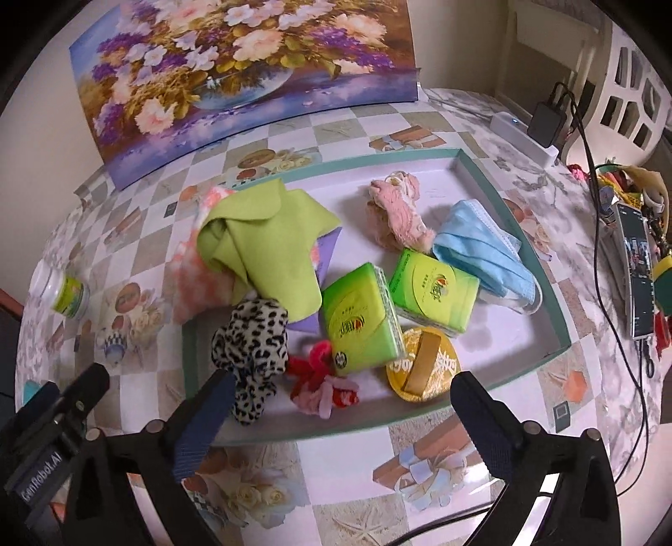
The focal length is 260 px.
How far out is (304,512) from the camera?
0.14 metres

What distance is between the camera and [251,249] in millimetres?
155

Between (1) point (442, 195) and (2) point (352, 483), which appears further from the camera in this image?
(1) point (442, 195)

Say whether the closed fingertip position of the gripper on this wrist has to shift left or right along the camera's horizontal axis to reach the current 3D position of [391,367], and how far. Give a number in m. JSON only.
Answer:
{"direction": "right", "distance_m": 0.033}

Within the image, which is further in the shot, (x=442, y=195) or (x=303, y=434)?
(x=442, y=195)

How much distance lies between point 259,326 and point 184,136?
1.328 ft

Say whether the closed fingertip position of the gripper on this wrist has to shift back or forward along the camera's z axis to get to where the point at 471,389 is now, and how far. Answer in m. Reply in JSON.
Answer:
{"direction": "back", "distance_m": 0.044}

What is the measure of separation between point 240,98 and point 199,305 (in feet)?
1.15

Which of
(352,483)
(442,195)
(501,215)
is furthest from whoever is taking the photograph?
(442,195)

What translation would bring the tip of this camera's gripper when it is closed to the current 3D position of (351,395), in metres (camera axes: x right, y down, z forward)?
(0.006, 0.028, 0.028)

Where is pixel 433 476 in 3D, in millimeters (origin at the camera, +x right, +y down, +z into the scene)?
(67, 131, 145)

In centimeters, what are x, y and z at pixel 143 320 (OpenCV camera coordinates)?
(-21.5, 2.7, 22.0)

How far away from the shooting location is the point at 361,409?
0.558 ft

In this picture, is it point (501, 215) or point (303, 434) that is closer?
point (303, 434)

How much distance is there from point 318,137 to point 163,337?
31.1 cm

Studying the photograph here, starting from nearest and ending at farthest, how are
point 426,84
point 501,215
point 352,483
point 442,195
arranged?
point 352,483, point 501,215, point 442,195, point 426,84

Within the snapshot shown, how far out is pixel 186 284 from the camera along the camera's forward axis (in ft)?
0.53

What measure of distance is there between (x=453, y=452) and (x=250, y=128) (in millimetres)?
493

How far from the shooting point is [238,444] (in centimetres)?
15.4

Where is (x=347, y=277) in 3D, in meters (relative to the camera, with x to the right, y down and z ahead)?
(0.005, -0.012, 0.171)

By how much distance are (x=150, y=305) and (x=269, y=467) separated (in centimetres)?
20.6

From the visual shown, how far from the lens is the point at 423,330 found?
0.17 m

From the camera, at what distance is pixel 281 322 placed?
0.487 feet

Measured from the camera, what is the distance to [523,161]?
10.51 inches

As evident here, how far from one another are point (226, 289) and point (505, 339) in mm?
219

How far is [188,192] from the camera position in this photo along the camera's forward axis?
0.962ft

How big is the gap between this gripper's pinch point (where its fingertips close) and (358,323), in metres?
0.04
